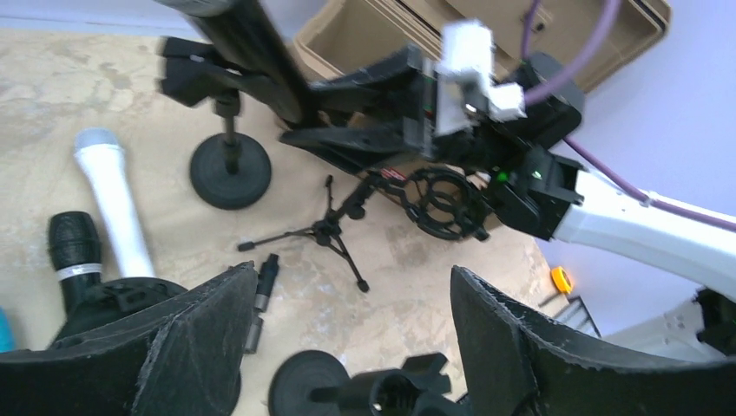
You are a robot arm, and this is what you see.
the microphone at 252,43 camera distance = 7.6 inches
the spot at 426,210 camera distance = 16.6 inches
the spot at 283,107 camera distance = 10.8 inches
the spot at 509,102 camera distance = 9.4 inches
